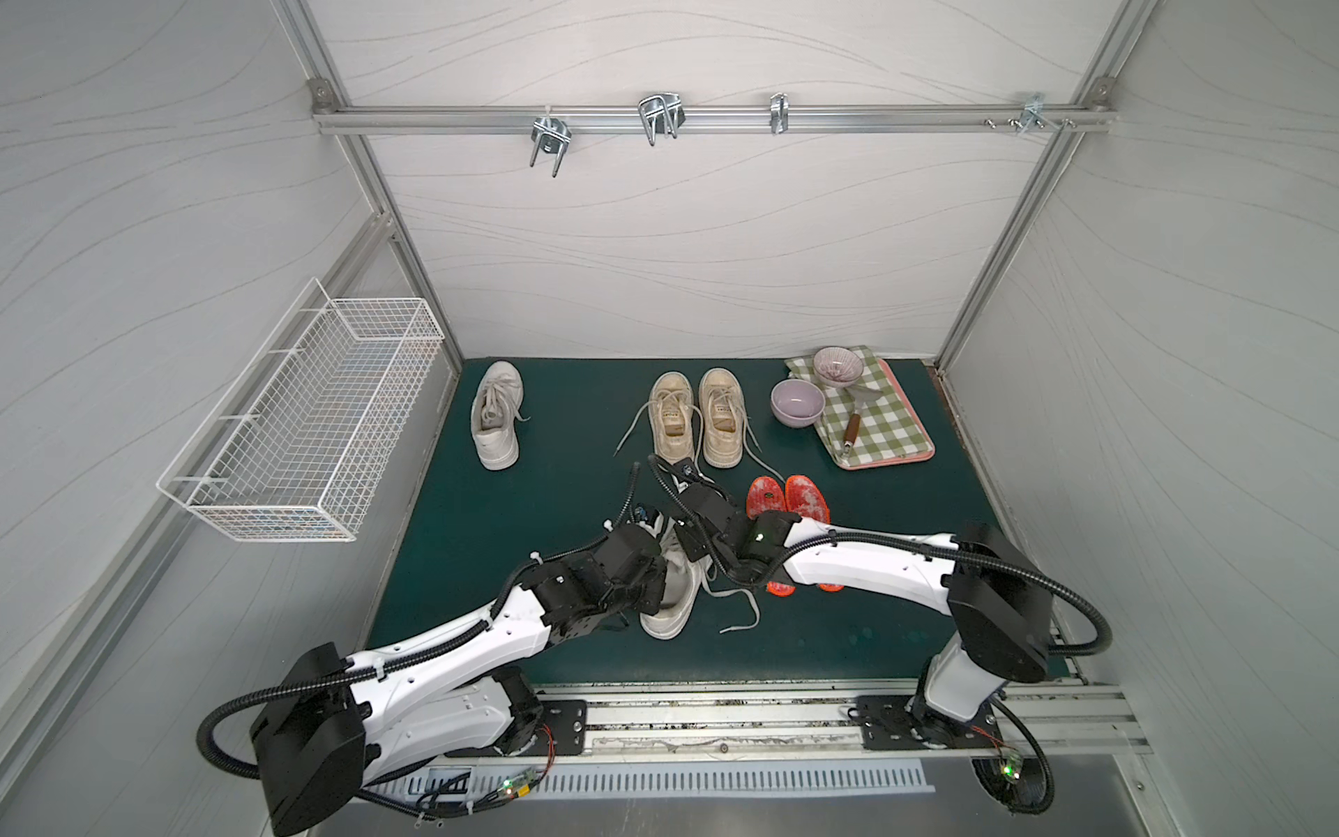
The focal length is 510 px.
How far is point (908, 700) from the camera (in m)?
0.764
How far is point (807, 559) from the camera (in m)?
0.557
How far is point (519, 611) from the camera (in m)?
0.538
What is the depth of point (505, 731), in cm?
62.8
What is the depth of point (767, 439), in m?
1.115
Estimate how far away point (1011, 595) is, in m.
0.484
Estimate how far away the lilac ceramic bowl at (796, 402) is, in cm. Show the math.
Actual size ≈ 12.5 cm
Edges: (767, 402), (826, 402)
Size in pixels = 826 - 767 = 59 px
Distance from the camera = focal length * actual size / size in pixels = 510 * 12.5 / 59 = 108.1 cm
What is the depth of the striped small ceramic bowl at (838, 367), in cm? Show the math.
Actual size ≈ 11.7 cm
Edges: (812, 367), (864, 367)
Size in pixels = 864 - 812 = 52 px
Distance from the camera = focal length * actual size / size in pixels = 510 * 11.7 / 52 = 114.8 cm
